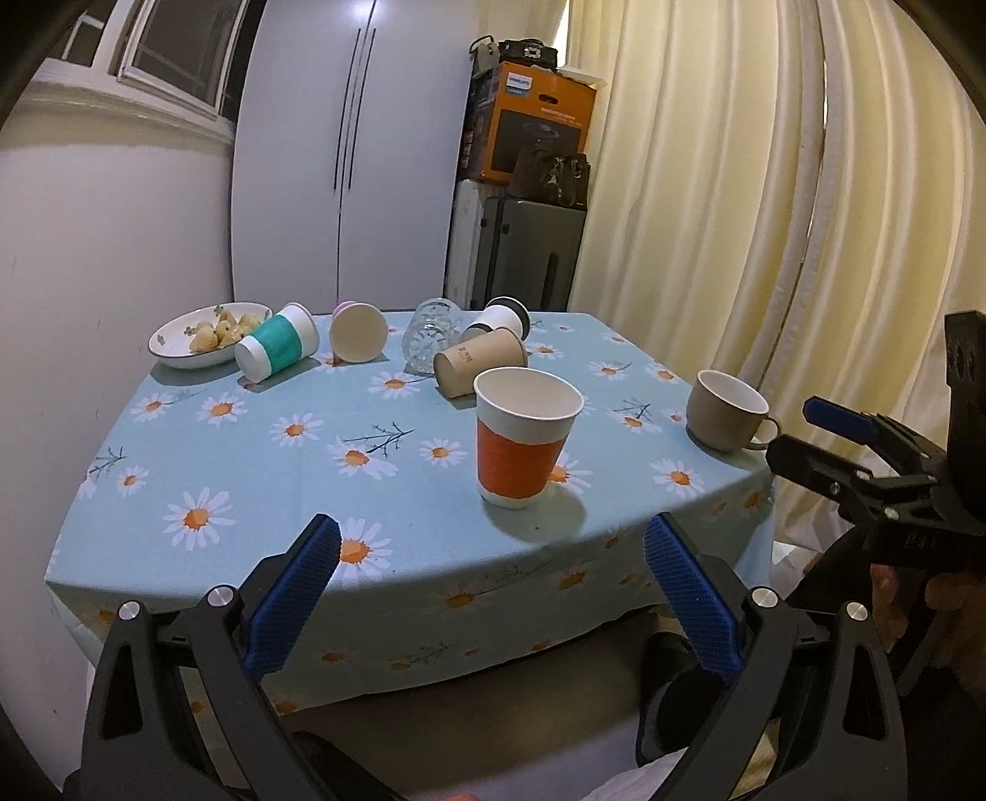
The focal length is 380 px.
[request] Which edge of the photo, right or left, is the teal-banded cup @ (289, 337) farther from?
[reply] right
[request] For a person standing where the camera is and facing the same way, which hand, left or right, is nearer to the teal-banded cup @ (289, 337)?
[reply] left
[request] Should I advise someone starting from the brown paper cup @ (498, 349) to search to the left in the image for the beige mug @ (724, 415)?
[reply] no
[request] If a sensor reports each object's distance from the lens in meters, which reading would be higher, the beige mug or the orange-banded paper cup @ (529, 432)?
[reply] the beige mug
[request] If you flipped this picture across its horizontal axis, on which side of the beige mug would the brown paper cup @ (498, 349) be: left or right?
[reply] left
